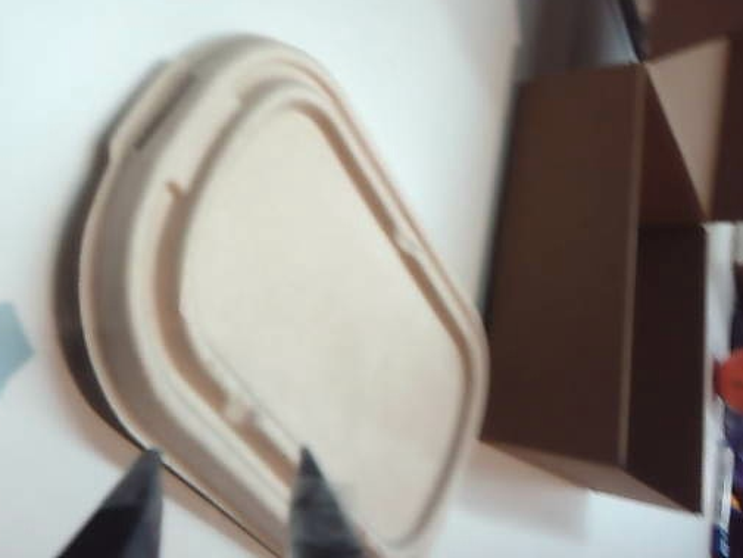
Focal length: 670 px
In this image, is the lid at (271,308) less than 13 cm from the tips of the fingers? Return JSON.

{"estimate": true}

